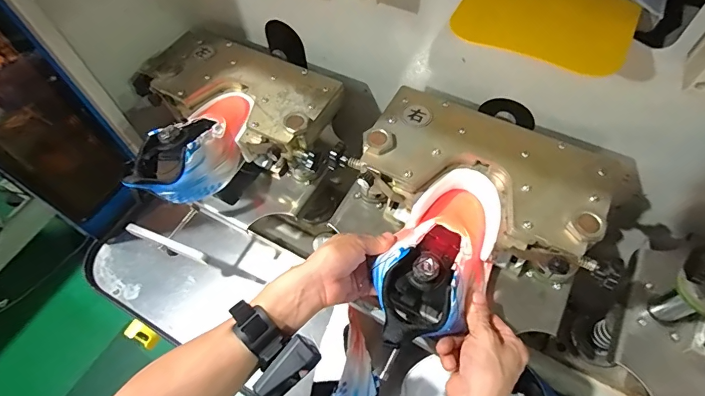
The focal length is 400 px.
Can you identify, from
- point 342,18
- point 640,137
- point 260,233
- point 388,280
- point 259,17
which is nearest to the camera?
point 388,280

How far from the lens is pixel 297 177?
658 millimetres

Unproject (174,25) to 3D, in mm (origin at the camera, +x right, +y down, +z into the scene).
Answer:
(-317, -308, 717)

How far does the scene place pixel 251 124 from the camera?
574 mm

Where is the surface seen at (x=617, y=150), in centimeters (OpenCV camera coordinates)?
(34.6, -6.2, 52.6)

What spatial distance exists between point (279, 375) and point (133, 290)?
0.453 m

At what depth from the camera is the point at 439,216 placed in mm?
502

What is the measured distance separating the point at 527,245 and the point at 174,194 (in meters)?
0.455

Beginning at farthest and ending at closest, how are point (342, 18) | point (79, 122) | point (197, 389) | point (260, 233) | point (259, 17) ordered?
1. point (79, 122)
2. point (260, 233)
3. point (259, 17)
4. point (342, 18)
5. point (197, 389)

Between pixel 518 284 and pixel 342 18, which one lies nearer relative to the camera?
pixel 518 284

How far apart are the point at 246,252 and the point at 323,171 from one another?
229mm

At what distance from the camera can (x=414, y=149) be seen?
493 millimetres

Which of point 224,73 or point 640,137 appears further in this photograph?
point 224,73

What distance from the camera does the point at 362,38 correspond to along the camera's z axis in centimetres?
59.8

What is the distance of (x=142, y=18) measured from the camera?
684 mm

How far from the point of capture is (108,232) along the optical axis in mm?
771

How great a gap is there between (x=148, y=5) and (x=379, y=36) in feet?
1.326

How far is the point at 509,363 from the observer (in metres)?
0.400

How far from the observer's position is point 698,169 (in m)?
0.486

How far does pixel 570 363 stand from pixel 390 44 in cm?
54.9

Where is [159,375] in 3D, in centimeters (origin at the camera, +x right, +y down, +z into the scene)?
(-18.4, 16.9, 38.4)

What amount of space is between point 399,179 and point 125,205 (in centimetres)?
58.5
